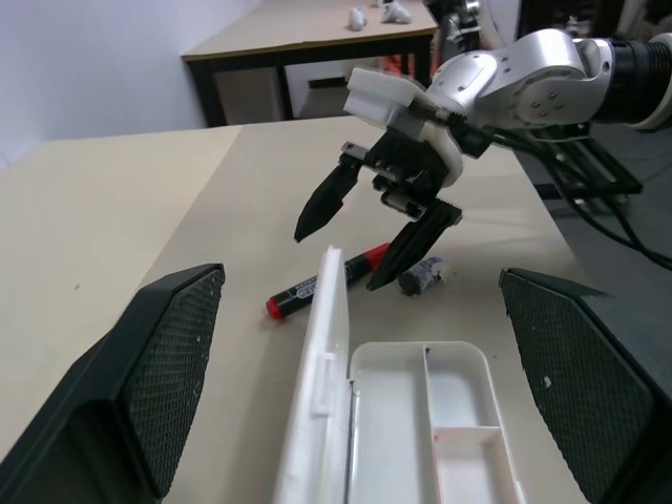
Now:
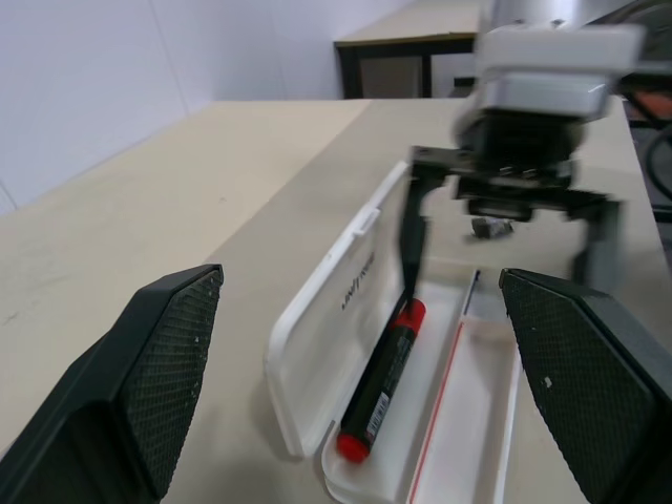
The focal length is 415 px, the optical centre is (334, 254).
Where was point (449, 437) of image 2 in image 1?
out of view
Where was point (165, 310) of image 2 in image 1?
on the gripper
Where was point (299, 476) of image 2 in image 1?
out of view
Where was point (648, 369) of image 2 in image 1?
on the gripper
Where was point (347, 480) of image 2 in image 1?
out of view
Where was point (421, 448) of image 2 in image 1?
out of view
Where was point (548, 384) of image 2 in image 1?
on the gripper
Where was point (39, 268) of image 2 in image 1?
out of view
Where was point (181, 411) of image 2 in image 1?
on the gripper
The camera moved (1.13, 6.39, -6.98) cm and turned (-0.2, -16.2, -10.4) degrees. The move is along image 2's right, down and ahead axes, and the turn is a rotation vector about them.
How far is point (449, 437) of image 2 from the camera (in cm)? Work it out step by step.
Match in image 1: out of view, so can't triangulate
Depth by eye ~ 21.7 cm
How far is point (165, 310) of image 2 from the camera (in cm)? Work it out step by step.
Match in image 1: it moves with the camera, so can't triangulate
Depth by eye ~ 7.1 cm
